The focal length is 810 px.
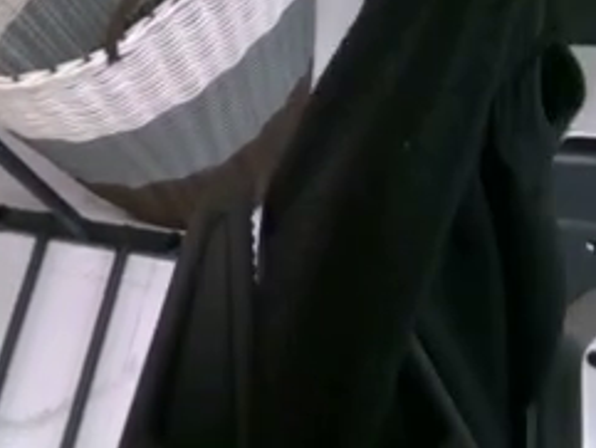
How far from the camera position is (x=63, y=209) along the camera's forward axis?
3.714ft

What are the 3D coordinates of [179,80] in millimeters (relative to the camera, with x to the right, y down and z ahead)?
(-133, -160, 889)

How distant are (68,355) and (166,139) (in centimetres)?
41.1

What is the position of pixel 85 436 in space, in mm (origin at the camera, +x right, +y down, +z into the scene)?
(-304, 306, 1120)

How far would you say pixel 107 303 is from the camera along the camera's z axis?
1.196 m

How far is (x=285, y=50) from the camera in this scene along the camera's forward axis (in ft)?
3.351

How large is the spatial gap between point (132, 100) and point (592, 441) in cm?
64.0

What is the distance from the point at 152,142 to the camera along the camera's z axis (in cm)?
95.9

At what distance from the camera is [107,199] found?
3.734ft

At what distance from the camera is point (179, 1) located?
2.654 ft

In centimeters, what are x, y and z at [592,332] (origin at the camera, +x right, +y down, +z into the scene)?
(13.1, 4.9, 37.9)

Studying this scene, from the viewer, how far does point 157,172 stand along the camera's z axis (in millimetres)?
1027

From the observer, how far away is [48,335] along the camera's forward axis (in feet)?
3.907

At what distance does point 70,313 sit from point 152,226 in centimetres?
18.3

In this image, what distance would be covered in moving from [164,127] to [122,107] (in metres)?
0.076

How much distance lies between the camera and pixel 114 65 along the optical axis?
0.810 meters
